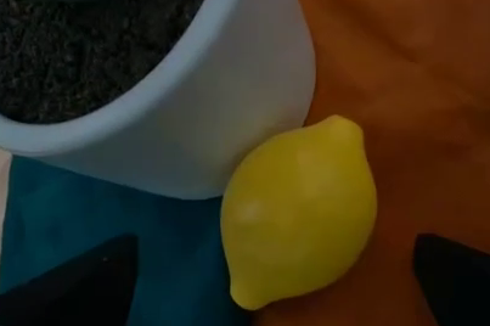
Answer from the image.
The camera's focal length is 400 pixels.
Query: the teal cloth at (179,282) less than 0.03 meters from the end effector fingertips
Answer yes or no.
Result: No.
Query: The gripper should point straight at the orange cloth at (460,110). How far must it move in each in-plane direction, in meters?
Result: Right 0.054 meters, up 0.037 meters.
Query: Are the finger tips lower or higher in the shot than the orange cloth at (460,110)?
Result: Lower.
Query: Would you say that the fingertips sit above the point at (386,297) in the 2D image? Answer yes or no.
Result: Yes.
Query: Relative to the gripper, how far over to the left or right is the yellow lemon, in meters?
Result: Right 0.005 meters.
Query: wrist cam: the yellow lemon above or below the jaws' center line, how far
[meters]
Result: Up 0.014 meters.
